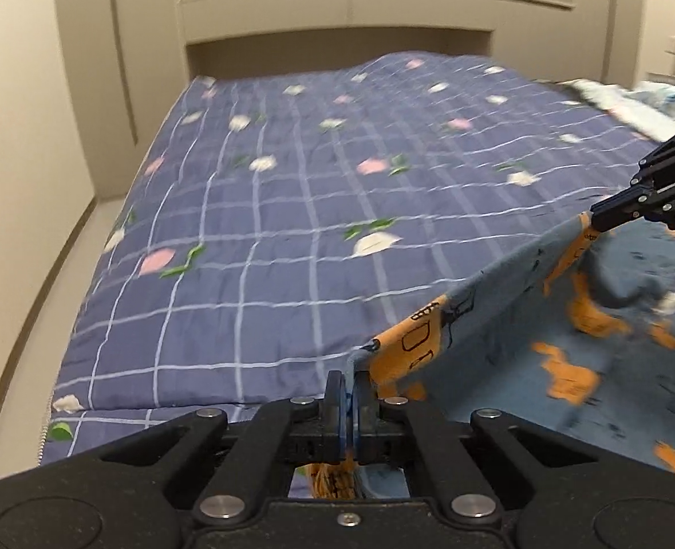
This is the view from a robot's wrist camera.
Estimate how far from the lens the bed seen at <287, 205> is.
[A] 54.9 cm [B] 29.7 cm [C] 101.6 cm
[A] 54.9 cm
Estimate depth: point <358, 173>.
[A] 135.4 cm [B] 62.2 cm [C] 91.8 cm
[B] 62.2 cm
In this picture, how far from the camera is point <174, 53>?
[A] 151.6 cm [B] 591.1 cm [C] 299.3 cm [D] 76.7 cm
[A] 151.6 cm
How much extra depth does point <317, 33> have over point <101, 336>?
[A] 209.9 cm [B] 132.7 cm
[B] 132.7 cm
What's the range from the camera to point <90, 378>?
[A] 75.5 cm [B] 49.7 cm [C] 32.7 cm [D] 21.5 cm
[C] 32.7 cm
